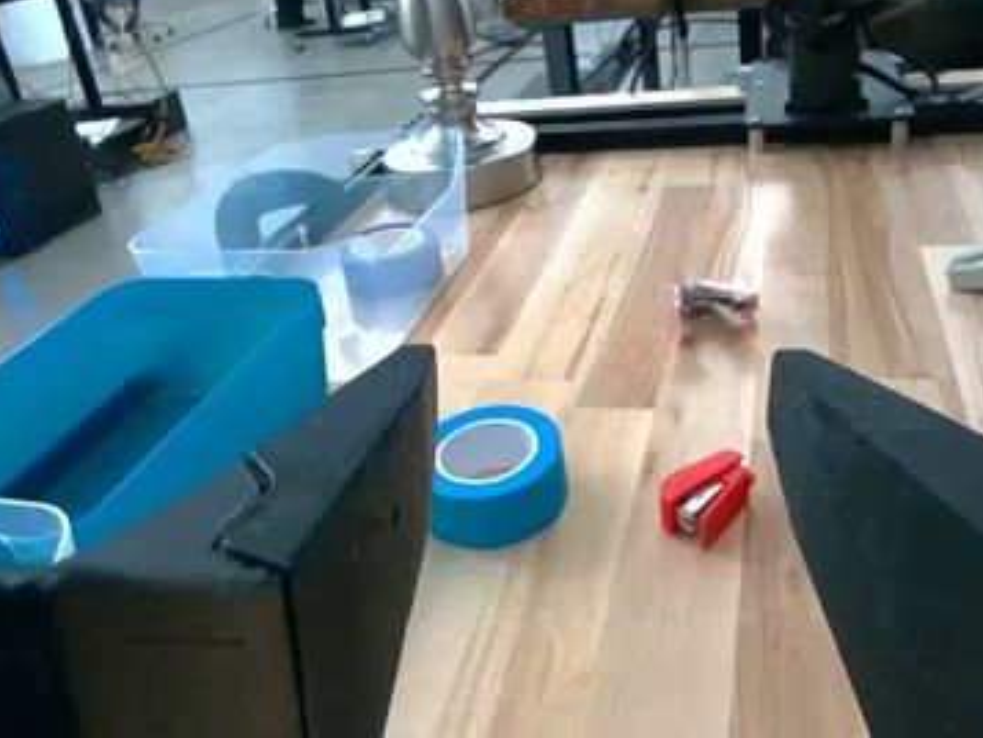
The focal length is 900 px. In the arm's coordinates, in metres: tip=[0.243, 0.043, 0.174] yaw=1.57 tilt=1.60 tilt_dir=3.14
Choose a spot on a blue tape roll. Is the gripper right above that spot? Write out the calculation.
Blue tape roll: pixel (499, 502)
Where the gripper would land: below the picture
Offset right in the picture ≈ -0.041 m
Offset up in the picture ≈ 0.200 m
Picture right, in the arm's axes = (cos(yaw), sin(yaw)) = (cos(1.57), sin(1.57)) = (0.001, 1.000)
Picture up, in the arm's axes = (-sin(yaw), cos(yaw)) = (-1.000, 0.001)
Move = offset right × picture right + offset up × picture up = -0.041 × (0.001, 1.000) + 0.200 × (-1.000, 0.001) = (-0.200, -0.041) m
New position = tip + move = (0.243, 0.043) + (-0.200, -0.041) = (0.043, 0.002) m
Length of the move = √((-0.200)² + (-0.041)²) = 0.204 m
Lined up (within 0.02 m)? 0.204 ≥ 0.02, so no
